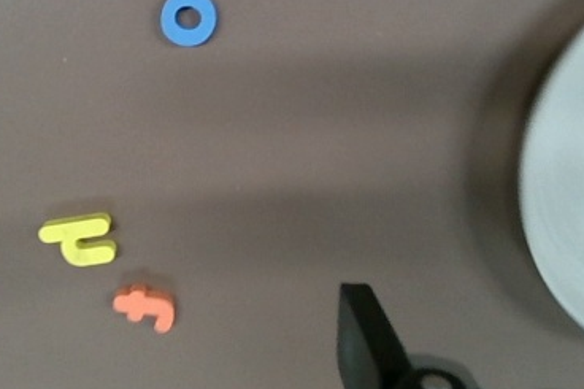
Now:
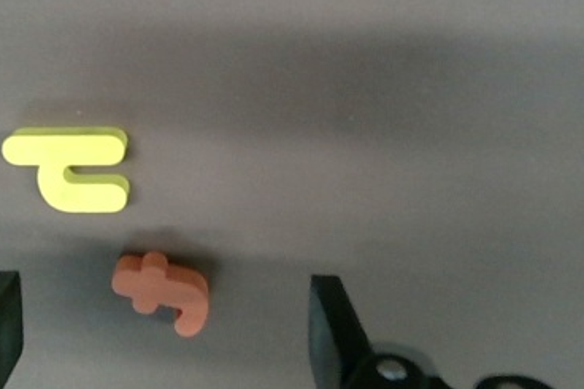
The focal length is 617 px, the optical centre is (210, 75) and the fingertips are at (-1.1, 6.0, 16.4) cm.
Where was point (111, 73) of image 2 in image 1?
[96, 182]
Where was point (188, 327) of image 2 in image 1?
[163, 327]
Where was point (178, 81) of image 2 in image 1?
[135, 181]
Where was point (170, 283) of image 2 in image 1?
[149, 300]
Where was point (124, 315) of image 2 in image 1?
[121, 323]
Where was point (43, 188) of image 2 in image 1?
[65, 254]
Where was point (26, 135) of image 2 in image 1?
[51, 225]
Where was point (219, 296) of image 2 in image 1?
[183, 305]
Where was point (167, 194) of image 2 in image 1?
[139, 247]
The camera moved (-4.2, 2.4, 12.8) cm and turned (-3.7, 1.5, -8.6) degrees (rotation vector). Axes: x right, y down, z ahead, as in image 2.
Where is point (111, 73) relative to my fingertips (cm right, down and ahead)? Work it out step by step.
In image 1: (96, 182)
Lens distortion: small
Without the rotation = (96, 182) rotated by (3.7, -1.5, 8.6) degrees = (69, 123)
Shift in y = 123 - 73 = 50 px
Pixels from centre = 123 - 75 = 48 px
Depth = (focal length * move down - pixels from centre * move ahead) / shift = (617 * 2.4 - 48 * 12.8) / 50 = (1480.8 - 614.4) / 50 = 866.4 / 50 = 17.3 cm
Right of the camera = (x - centre x) * depth / focal length = (111 - 210) * 17.3 / 617 = -2.8 cm
Down from the camera = (y - centre y) * depth / focal length = (73 - 75) * 17.3 / 617 = -0.1 cm
From the fingertips = (right, down, depth) - fingertips = (-2.8, -0.1, 17.3) - (-1.1, 6.0, 16.4) = (-1.7, -6.1, 0.9) cm
Is that point where the fingertips would close? no
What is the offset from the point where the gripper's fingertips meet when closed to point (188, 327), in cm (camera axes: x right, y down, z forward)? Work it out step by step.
In image 1: (163, 327)
Lens distortion: small
Without the rotation = (163, 327) rotated by (3.7, -1.5, 8.6) degrees = (115, 272)
Shift in x = 115 - 188 = -73 px
Pixels from centre = 115 - 210 = -95 px
Depth = (focal length * move right - pixels from centre * move ahead) / shift = (617 * (-4.2) - (-95) * 12.8) / (-73) = (-2591.4 - (-1216)) / (-73) = -1375.4 / (-73) = 18.8 cm
Right of the camera = (x - centre x) * depth / focal length = (188 - 210) * 18.8 / 617 = -0.7 cm
Down from the camera = (y - centre y) * depth / focal length = (327 - 75) * 18.8 / 617 = 7.7 cm
From the fingertips = (right, down, depth) - fingertips = (-0.7, 7.7, 18.8) - (-1.1, 6.0, 16.4) = (0.4, 1.7, 2.4) cm
Is that point where the fingertips would close? no
